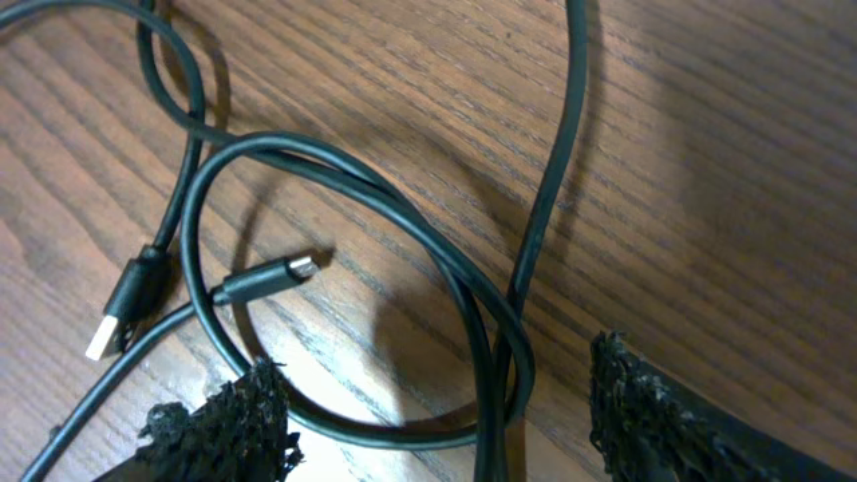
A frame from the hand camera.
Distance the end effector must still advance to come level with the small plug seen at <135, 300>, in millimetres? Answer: 39 millimetres.
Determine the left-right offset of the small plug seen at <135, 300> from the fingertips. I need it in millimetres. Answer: Left: 87 millimetres.
